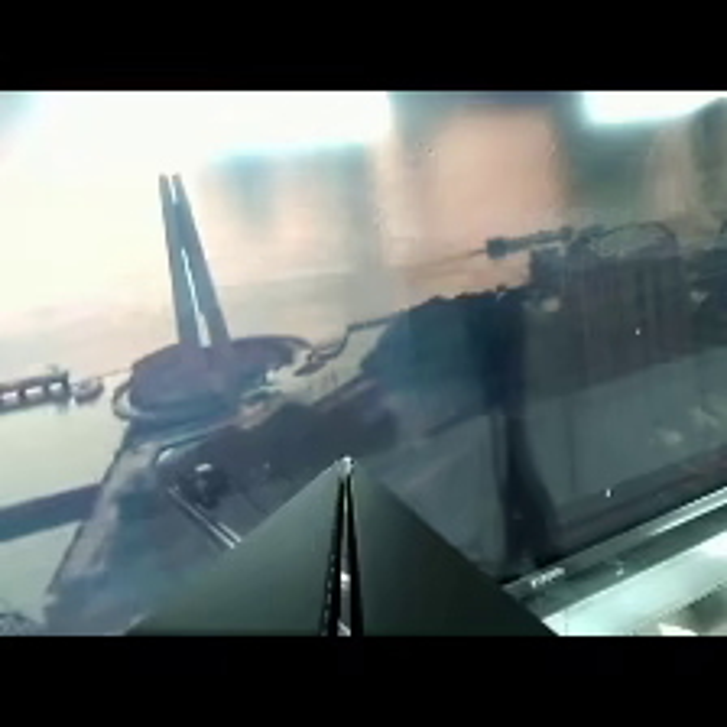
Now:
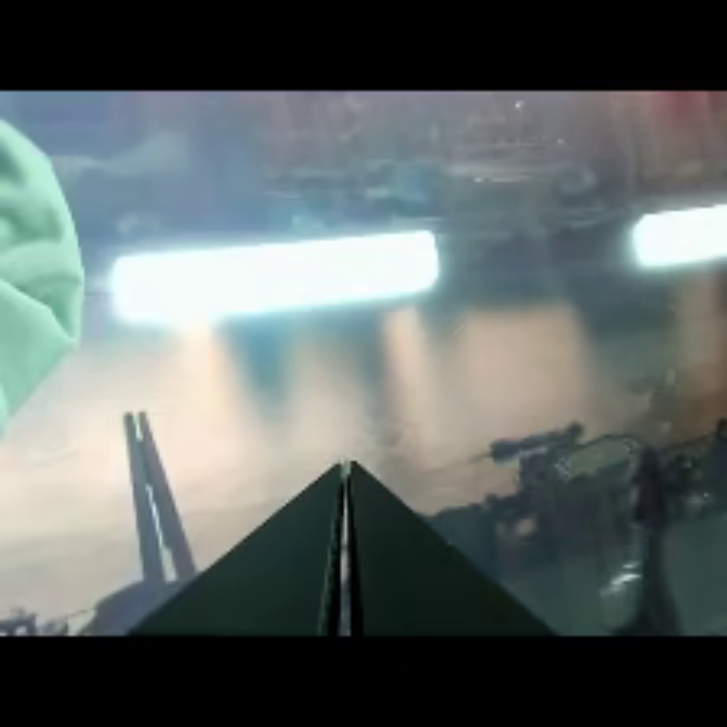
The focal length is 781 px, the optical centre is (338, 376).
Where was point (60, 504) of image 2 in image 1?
out of view
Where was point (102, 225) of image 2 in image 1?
out of view
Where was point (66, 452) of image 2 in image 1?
out of view
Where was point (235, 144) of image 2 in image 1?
out of view
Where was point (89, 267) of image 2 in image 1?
out of view
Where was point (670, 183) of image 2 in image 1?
out of view
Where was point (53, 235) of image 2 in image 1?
out of view
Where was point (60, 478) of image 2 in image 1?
out of view
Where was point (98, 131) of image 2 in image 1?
out of view
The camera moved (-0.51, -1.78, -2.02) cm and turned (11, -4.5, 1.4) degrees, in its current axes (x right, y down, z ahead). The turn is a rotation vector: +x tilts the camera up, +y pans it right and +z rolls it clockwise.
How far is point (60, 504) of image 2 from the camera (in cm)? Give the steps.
Match in image 1: out of view, so can't triangulate
Estimated depth ≈ 36.5 cm
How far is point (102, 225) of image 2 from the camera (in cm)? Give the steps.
Match in image 1: out of view, so can't triangulate
Estimated depth ≈ 38.2 cm
